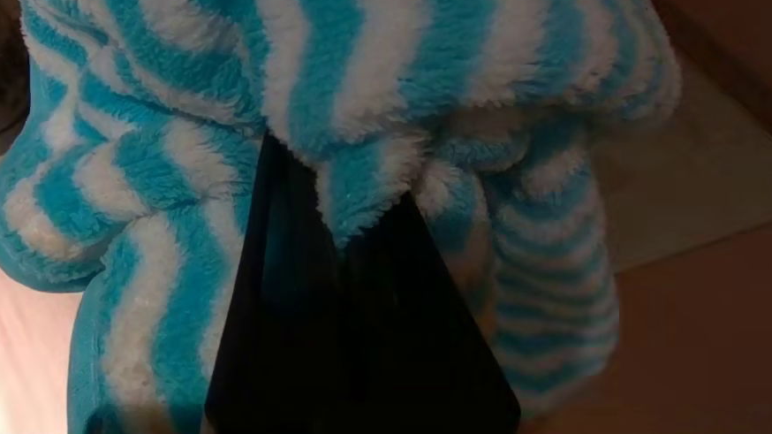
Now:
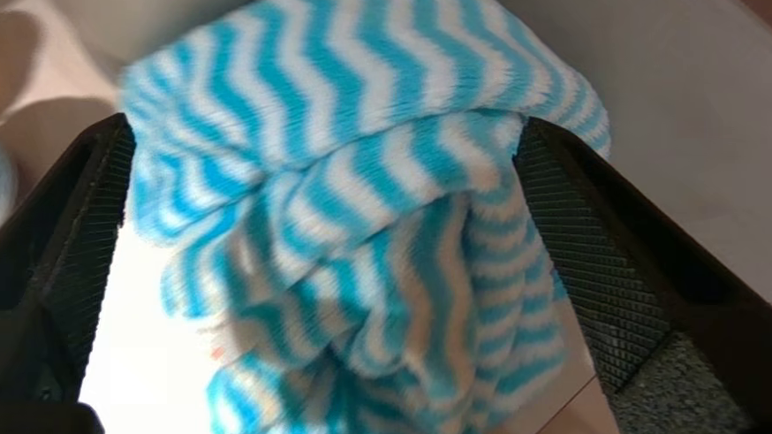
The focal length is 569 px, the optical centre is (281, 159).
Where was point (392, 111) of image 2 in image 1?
[403, 75]
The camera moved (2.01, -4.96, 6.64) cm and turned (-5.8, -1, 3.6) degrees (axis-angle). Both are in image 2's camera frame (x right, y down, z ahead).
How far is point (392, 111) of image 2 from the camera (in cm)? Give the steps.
In image 1: (403, 75)
Lens distortion: small
Corrected for the turn = (403, 75) rotated by (5.8, 1, -3.6) degrees = (409, 7)
Parallax in y = 7 - 111 = -104 px
Pixels from centre = 7 - 159 = -152 px
Depth = (focal length * move down - pixels from centre * move ahead) / parallax = (569 * (-4.96) - (-152) * 6.64) / (-104) = (-2822.24 - (-1009.28)) / (-104) = -1812.96 / (-104) = 17.4 cm
